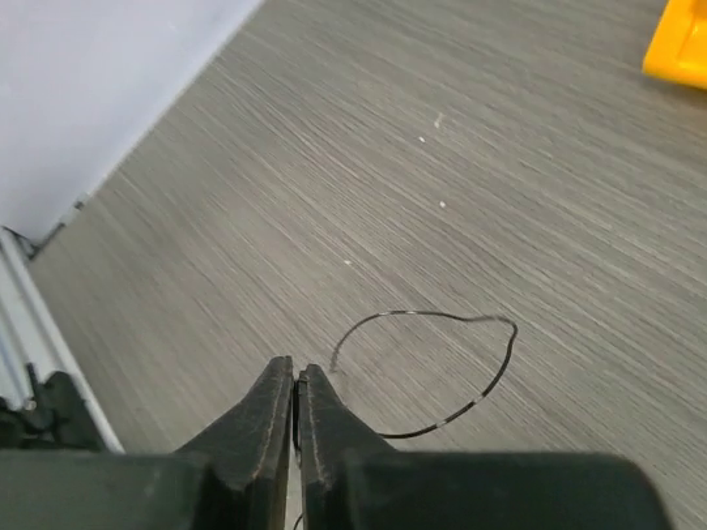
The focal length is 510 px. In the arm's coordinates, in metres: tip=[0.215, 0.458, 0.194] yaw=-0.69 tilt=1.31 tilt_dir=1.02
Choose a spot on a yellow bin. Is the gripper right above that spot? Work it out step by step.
Yellow bin: at (682, 55)
Spot straight below the gripper: (428, 452)
Error right in the picture ≈ 0.158 m
Error up in the picture ≈ 0.187 m
Picture right, in the arm's axes = (cos(yaw), sin(yaw)) = (cos(-0.69), sin(-0.69)) = (0.771, -0.637)
Picture up, in the arm's axes = (-sin(yaw), cos(yaw)) = (0.637, 0.771)
Move = error right × picture right + error up × picture up = 0.158 × (0.771, -0.637) + 0.187 × (0.637, 0.771) = (0.241, 0.044) m
New position = tip + move = (0.215, 0.458) + (0.241, 0.044) = (0.456, 0.502) m
Distance to move = √(0.241² + 0.044²) = 0.245 m
Lined up (within 0.02 m)? 0.245 ≥ 0.02, so no
